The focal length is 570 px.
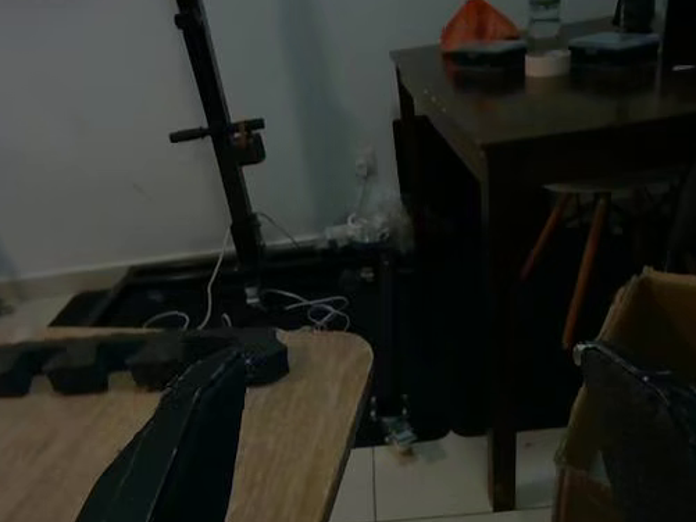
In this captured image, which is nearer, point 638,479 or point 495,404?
point 638,479

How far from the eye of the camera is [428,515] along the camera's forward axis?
1014 millimetres

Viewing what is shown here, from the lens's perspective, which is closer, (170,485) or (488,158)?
(170,485)

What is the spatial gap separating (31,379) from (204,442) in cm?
32.6

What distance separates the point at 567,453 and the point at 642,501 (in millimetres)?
388

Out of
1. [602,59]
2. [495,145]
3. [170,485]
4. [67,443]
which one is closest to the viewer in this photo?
[170,485]

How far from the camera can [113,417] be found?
1.062 ft

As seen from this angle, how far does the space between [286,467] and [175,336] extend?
121 millimetres

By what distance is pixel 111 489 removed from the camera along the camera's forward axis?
0.072 meters

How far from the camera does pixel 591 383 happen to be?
104mm

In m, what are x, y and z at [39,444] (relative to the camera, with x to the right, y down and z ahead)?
(-0.167, 0.100, 0.309)

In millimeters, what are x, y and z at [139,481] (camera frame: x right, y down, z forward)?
(-27, 28, 72)

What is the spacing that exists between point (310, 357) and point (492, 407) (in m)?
0.666

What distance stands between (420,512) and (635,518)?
1031 millimetres

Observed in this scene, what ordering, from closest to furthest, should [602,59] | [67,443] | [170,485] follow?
[170,485]
[67,443]
[602,59]

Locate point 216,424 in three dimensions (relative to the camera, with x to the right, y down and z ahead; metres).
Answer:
(-0.021, 0.026, 0.091)

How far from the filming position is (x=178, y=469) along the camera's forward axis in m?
0.075

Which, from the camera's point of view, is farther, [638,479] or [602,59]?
[602,59]

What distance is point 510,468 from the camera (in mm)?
967

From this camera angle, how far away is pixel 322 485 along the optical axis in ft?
0.833

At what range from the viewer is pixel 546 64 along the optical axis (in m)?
1.022

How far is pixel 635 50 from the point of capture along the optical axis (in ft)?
3.128

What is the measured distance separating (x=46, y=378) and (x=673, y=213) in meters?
0.689
